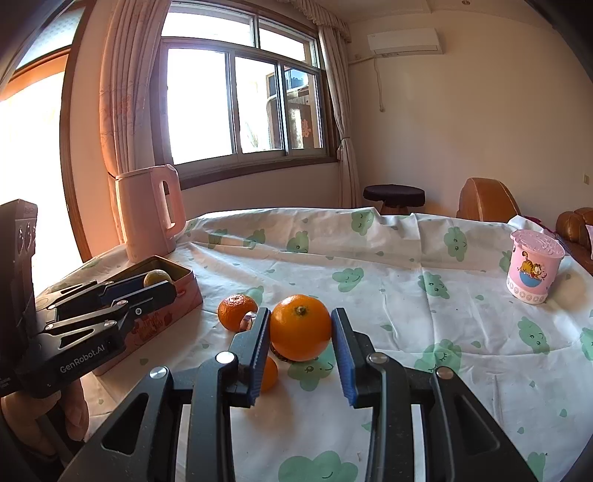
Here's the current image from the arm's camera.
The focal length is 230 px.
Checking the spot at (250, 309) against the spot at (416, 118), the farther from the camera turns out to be the spot at (416, 118).
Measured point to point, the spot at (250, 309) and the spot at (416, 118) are 2.50 m apart.
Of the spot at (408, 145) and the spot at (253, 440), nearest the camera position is the spot at (253, 440).
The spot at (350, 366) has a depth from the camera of 0.07 m.
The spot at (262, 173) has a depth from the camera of 1.60 m.
